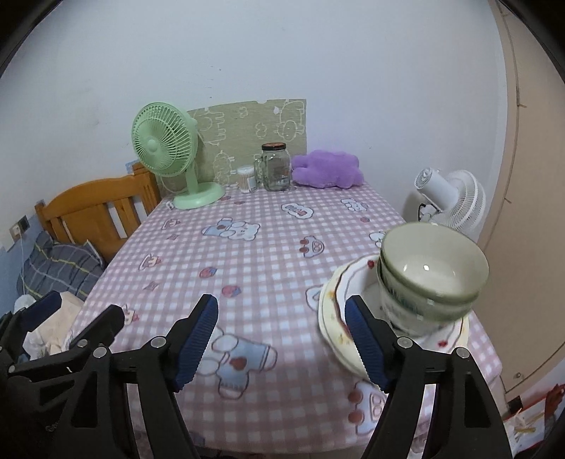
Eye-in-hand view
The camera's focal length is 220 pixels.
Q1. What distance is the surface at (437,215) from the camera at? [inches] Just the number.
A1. 25.0

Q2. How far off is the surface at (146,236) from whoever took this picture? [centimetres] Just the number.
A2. 47.9

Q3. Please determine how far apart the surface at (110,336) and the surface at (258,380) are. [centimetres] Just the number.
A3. 17.3

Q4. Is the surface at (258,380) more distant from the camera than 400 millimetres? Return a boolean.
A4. false

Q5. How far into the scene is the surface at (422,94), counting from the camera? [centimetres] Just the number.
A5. 54.2

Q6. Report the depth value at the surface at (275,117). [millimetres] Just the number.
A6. 615

